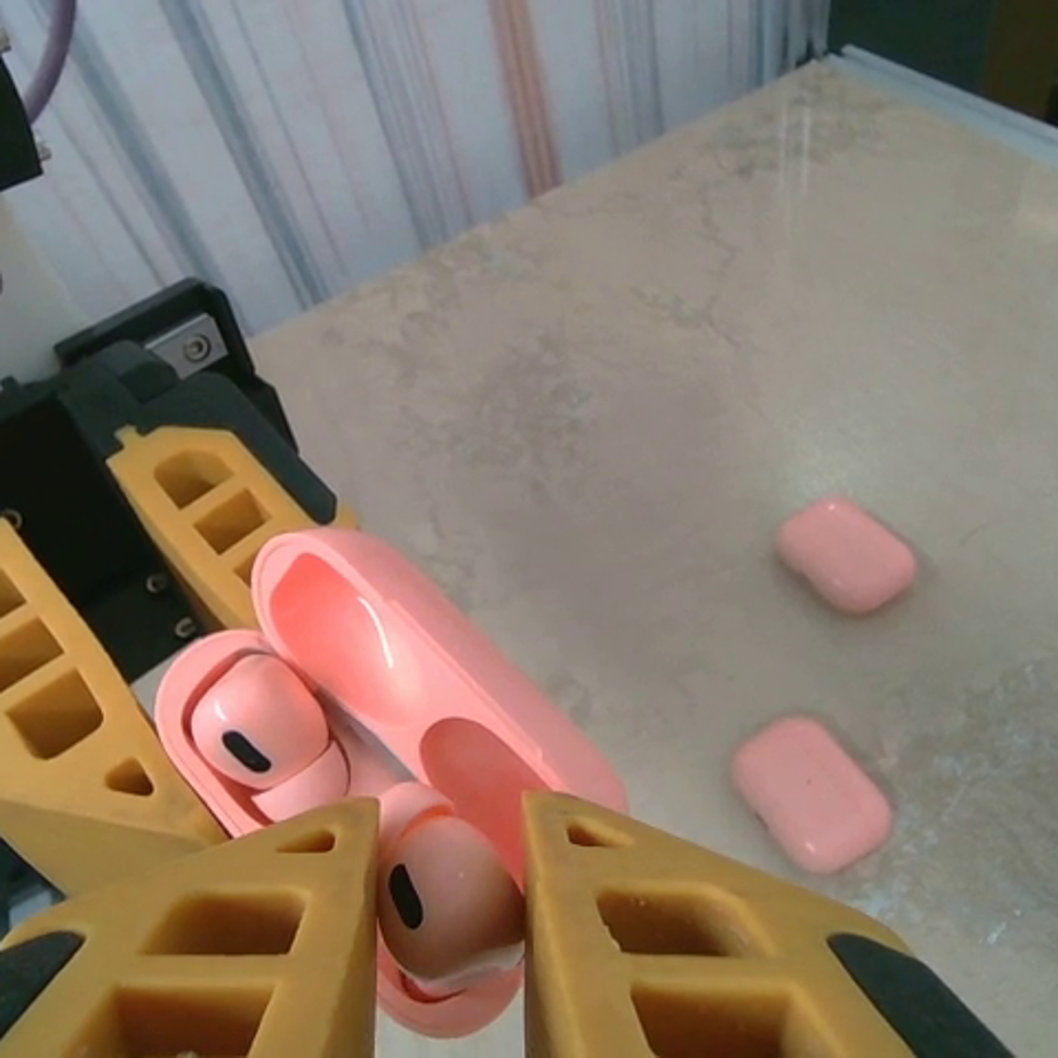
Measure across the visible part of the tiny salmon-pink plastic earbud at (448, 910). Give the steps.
True span ~ 1.6 cm
Opposite edges: (405, 834), (483, 972)
Span in pixels = sqrt((483 - 405)**2 + (972 - 834)**2) = 159 px
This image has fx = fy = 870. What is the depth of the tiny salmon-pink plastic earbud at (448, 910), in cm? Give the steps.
Depth = focal length * true span / span in pixels = 870 * 1.6 / 159 = 8.8 cm
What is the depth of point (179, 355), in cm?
17.7
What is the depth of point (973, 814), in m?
0.343
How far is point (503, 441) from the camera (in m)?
0.536
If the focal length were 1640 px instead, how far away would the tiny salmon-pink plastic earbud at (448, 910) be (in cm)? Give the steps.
Depth = focal length * true span / span in pixels = 1640 * 1.6 / 159 = 16.5 cm
